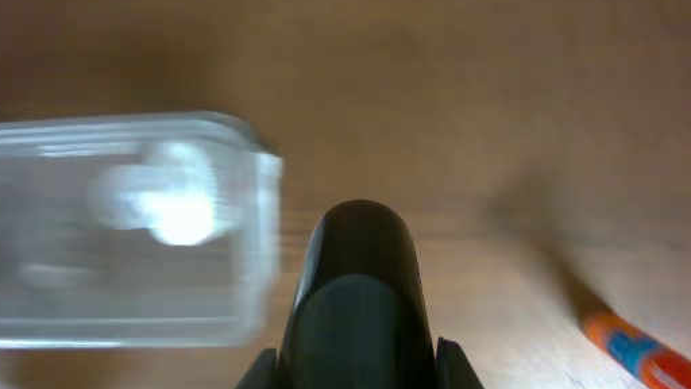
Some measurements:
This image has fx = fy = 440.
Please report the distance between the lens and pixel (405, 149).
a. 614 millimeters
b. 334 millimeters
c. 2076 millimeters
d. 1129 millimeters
b
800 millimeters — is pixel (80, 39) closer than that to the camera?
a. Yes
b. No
a
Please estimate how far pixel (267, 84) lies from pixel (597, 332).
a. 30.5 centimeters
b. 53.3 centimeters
a
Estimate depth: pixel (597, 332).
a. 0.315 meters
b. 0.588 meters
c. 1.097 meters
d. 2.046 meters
a
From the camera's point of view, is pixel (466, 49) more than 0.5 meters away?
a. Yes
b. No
b
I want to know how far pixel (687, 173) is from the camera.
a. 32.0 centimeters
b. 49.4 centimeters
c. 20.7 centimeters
a
